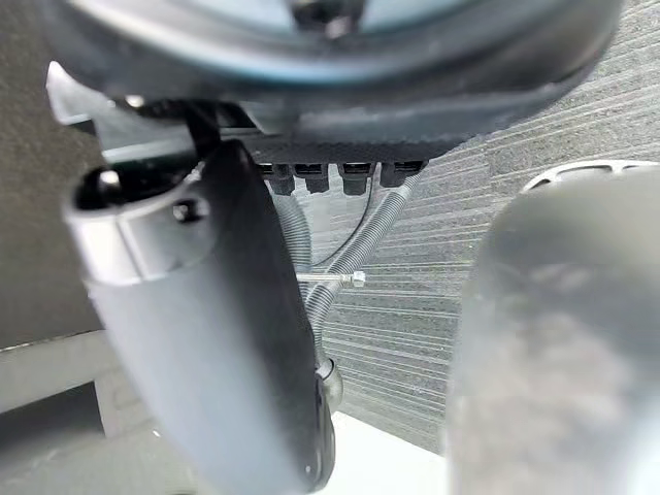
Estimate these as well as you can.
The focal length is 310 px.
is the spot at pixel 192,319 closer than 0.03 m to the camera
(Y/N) N.
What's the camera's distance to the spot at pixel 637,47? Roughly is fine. About 0.44 m.
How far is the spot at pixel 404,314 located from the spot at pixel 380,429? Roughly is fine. About 0.38 m.
